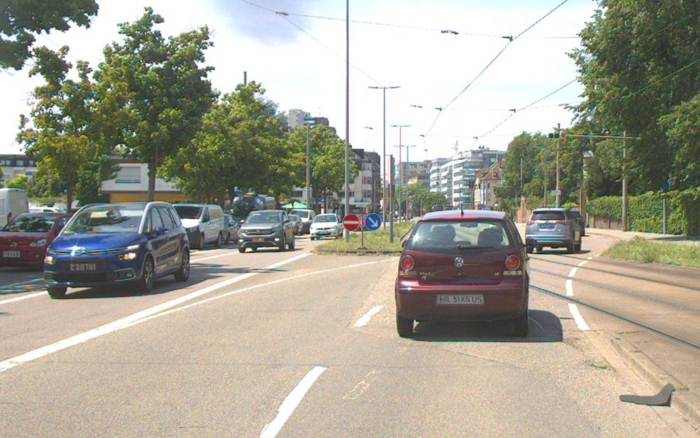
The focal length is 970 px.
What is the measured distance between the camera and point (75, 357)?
1034 cm

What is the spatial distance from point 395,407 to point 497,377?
1.52m

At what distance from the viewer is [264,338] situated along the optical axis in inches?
456

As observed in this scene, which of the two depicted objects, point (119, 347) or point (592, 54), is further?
point (592, 54)

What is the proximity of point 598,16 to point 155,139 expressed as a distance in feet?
75.0

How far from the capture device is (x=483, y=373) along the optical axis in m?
8.95

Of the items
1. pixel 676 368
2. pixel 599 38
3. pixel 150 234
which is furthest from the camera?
pixel 599 38

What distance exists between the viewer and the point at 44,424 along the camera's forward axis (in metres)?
7.17

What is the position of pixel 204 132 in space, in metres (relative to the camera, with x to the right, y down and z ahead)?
(-7.95, -4.52, 53.88)

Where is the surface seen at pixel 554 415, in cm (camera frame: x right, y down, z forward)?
(153, 140, 714)

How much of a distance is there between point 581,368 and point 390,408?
2.66 m

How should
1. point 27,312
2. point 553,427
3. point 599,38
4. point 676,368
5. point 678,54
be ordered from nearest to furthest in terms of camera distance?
point 553,427 → point 676,368 → point 27,312 → point 678,54 → point 599,38

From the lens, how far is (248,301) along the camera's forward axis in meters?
16.3

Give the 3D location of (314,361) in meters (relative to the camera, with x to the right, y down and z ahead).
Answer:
(-0.35, 1.37, 9.89)

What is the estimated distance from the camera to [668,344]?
10195mm

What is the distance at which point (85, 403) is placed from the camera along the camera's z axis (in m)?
7.89

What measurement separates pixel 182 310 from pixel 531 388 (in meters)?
7.88

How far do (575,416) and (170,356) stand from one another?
16.0ft

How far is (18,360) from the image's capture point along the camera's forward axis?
10.2 m

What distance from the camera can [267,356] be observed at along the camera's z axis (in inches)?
403

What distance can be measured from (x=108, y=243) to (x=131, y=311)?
3.86 meters

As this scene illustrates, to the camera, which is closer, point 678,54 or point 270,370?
point 270,370

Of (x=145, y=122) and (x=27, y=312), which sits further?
(x=145, y=122)
